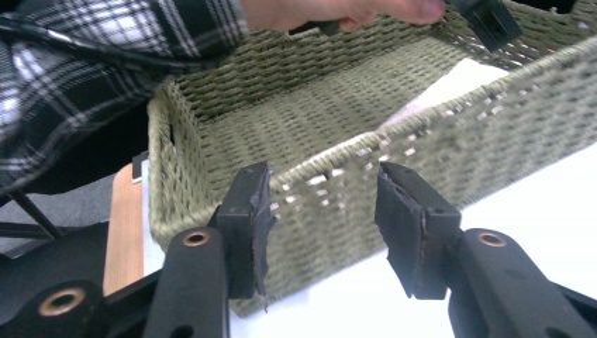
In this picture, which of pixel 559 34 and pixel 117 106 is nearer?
pixel 117 106

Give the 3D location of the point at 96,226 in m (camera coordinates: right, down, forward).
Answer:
(-0.235, 0.067, 0.355)

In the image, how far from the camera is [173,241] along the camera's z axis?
6.8 cm

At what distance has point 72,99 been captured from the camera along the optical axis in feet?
0.63

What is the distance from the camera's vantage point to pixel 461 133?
0.17m

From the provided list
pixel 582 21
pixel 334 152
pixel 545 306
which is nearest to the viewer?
pixel 545 306

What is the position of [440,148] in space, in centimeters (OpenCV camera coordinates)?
(8.2, -1.2, 17.7)

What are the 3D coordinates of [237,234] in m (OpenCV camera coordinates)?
(-0.015, 0.016, 0.074)

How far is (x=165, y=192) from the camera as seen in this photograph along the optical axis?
0.16 m

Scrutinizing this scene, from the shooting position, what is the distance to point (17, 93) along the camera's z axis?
0.18m

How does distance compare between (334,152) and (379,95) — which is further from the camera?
(379,95)

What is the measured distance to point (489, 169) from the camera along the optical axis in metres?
0.22

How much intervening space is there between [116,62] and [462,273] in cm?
20.6

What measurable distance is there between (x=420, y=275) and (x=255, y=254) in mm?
41

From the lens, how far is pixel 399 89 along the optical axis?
36.8 cm

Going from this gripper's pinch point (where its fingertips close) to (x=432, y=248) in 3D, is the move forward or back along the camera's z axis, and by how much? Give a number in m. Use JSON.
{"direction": "back", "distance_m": 0.040}

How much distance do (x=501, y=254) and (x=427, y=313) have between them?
0.16 metres

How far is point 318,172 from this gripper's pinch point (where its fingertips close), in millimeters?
37

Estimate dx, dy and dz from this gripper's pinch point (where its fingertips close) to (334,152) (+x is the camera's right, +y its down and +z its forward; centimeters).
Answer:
(0.9, -1.4, 3.8)

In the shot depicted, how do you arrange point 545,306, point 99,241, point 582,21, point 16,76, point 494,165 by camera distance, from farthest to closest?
point 99,241, point 582,21, point 494,165, point 16,76, point 545,306

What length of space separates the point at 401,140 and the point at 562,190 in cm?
17.8

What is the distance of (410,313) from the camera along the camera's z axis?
0.665 ft

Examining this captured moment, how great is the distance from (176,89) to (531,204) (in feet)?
1.15

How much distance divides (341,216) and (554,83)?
0.15 m

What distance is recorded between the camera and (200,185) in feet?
0.88

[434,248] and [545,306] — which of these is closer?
[545,306]

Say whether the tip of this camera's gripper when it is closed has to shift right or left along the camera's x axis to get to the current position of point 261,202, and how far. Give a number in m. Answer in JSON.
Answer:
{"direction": "left", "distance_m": 0.019}
